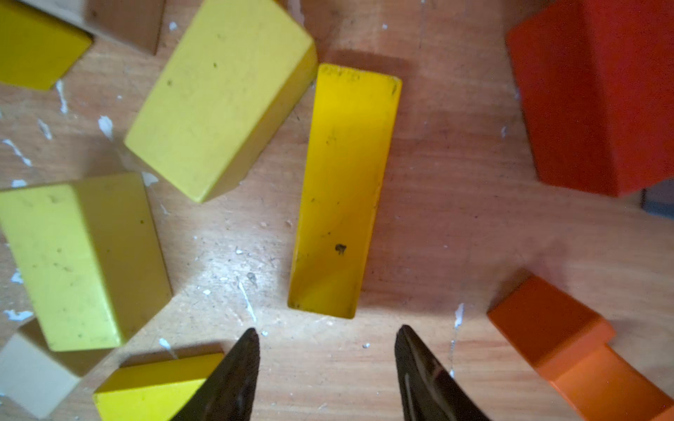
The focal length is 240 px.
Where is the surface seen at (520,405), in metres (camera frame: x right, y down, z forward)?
(0.102, 0.100, 0.126)

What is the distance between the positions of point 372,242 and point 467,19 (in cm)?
9.1

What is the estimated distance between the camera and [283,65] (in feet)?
0.23

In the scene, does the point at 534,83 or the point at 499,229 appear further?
the point at 499,229

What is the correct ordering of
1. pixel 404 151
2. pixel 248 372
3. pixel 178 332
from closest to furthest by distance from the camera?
pixel 248 372
pixel 404 151
pixel 178 332

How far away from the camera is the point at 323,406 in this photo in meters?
0.13

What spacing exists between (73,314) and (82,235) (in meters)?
0.03

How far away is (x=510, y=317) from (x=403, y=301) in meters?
0.05

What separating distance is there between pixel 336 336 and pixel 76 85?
15.6 centimetres

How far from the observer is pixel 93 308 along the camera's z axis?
0.09 m

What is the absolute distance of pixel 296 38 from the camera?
0.07 m

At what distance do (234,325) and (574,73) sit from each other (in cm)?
16.2

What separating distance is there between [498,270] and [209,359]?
0.484 ft

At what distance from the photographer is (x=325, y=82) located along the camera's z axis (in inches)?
3.24

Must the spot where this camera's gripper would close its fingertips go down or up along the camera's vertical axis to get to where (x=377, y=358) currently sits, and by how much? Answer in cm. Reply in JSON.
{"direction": "down", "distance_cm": 2.3}

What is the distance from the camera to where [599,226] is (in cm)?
10.5

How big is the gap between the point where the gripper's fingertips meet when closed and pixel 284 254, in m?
0.04

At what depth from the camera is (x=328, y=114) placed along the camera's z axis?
0.09m

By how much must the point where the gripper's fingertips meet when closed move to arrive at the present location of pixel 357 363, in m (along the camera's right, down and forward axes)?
(0.013, 0.026, 0.028)

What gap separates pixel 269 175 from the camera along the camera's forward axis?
10.5cm

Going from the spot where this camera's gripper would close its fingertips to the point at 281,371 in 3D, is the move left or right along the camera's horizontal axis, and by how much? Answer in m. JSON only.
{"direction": "left", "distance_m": 0.027}

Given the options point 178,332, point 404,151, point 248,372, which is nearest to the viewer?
point 248,372

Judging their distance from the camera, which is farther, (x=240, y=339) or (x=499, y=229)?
(x=499, y=229)

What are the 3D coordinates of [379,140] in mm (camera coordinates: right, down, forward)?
(18, -22, 86)

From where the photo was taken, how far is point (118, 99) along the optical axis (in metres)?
0.10

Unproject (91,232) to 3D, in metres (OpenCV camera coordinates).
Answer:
(-0.083, 0.009, 0.082)

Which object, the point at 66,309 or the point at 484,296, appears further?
the point at 484,296
